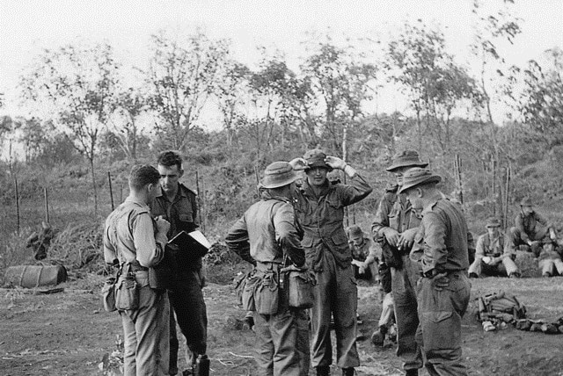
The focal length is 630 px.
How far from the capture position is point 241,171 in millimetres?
19344

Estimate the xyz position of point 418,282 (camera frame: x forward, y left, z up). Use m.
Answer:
(4.89, -1.06, -0.73)

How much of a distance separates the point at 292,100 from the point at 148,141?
652 cm

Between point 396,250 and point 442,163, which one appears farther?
point 442,163

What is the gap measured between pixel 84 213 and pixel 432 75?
1106 cm

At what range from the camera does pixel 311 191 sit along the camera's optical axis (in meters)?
5.94

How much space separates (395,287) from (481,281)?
18.3 ft

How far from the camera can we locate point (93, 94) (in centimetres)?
1928

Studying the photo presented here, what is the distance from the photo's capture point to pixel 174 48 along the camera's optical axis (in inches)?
773

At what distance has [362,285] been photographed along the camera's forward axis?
397 inches

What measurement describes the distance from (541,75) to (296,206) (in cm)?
644

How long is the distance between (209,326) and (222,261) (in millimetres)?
5078

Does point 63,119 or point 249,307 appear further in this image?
point 63,119

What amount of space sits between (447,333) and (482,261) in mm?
7254

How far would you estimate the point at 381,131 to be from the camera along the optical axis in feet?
55.9

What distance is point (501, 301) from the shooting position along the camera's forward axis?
7.65m

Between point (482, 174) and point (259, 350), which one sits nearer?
point (259, 350)

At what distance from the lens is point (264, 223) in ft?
16.3

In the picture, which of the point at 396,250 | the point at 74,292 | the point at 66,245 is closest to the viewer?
the point at 396,250

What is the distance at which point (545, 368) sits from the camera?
5.93 m

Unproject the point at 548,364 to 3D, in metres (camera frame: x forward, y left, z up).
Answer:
(6.02, -2.55, -1.68)

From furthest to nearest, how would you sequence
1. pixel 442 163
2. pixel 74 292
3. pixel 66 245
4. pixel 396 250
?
pixel 442 163, pixel 66 245, pixel 74 292, pixel 396 250

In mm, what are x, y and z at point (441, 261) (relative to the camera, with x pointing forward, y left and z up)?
(4637, -1174, -540)
